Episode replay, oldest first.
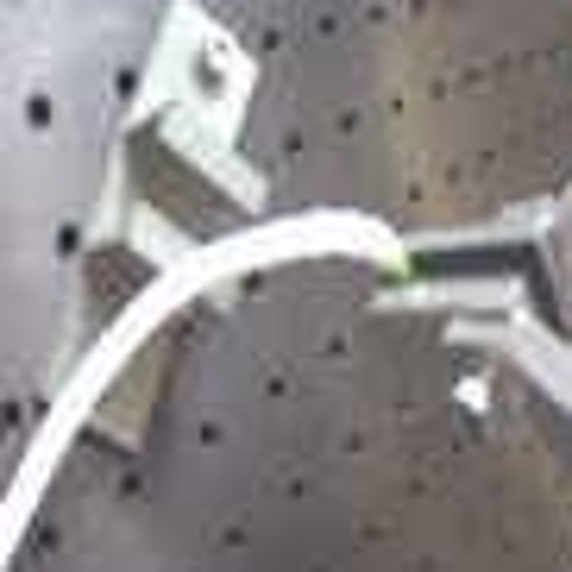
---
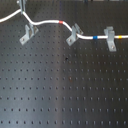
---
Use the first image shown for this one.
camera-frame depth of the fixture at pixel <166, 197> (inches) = 6
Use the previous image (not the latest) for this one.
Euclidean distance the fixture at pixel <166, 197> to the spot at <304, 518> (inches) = 3
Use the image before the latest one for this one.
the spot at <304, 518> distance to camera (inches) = 7
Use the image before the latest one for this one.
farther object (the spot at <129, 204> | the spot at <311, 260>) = spot at <311, 260>
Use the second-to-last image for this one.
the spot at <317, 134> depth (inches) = 8
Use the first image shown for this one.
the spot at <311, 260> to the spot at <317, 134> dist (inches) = 1
